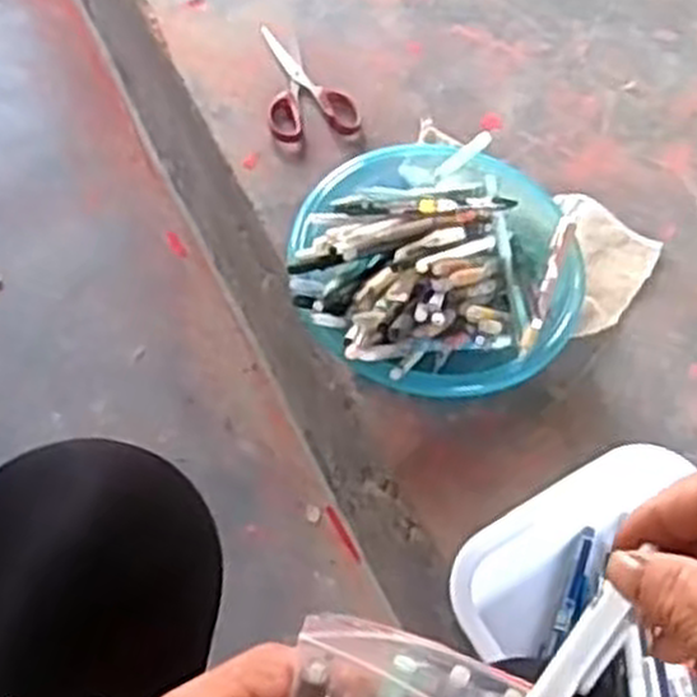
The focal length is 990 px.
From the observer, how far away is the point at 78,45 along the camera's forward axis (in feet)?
3.797

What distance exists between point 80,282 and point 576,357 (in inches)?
19.51

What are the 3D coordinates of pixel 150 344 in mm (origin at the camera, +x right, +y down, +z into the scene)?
(-194, -3, 982)

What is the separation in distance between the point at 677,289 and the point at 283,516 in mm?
410

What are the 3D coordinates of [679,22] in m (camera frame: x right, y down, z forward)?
(0.358, -0.352, 1.078)

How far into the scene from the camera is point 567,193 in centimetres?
90.1

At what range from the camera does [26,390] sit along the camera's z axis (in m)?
0.934

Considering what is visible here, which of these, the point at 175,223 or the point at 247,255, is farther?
the point at 175,223

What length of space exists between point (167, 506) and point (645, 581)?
230 millimetres

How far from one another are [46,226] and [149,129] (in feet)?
0.530

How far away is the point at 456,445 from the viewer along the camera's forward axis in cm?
77.6

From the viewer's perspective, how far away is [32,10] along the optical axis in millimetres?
1186

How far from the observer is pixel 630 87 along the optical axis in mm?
1014

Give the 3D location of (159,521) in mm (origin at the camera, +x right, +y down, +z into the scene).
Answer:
(-83, 77, 440)

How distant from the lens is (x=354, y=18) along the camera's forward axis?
39.53 inches

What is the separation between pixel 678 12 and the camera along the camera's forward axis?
3.566ft

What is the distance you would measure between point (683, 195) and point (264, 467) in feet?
1.541

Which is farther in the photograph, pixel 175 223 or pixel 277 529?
pixel 175 223

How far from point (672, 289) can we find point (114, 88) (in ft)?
2.150

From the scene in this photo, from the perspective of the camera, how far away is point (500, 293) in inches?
31.08
